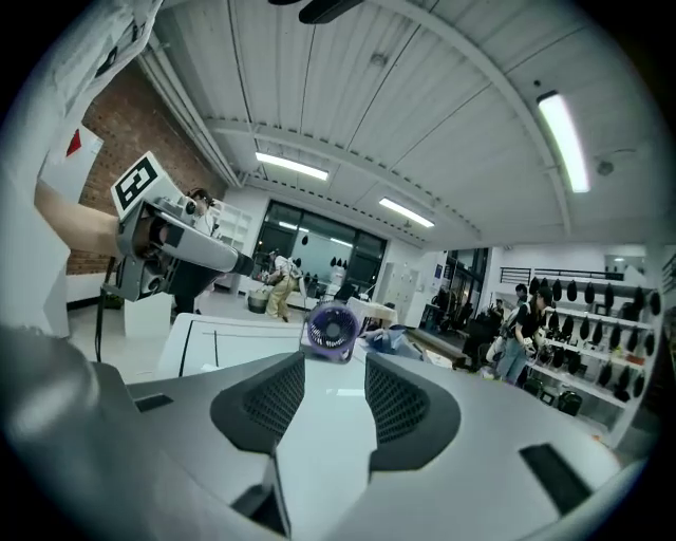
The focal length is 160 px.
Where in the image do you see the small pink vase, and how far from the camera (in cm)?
Small pink vase not visible.
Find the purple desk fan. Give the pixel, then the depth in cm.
x=333, y=331, 44 cm
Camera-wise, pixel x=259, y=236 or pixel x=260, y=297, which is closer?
Pixel x=260, y=297.
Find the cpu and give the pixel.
Cpu not found.
